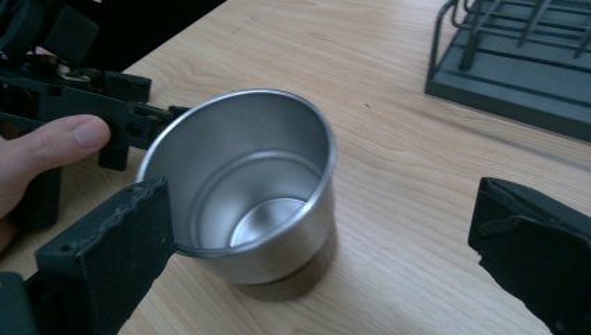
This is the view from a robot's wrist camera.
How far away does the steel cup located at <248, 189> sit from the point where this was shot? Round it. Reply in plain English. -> Maybe 17 centimeters.
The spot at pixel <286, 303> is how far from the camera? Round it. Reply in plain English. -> Roughly 16 centimeters from the viewpoint.
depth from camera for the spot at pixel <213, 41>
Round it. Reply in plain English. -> The spot at pixel <213, 41> sits about 34 centimeters away.
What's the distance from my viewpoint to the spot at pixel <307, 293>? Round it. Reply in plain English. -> Roughly 16 centimeters.
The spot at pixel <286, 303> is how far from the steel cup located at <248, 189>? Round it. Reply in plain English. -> The distance is about 7 centimeters.
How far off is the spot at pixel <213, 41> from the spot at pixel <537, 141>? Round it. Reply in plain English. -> The distance is about 32 centimeters.
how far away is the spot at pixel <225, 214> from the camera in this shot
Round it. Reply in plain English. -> Somewhere near 17 centimeters.
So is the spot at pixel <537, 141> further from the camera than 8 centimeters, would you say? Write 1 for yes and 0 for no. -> 1
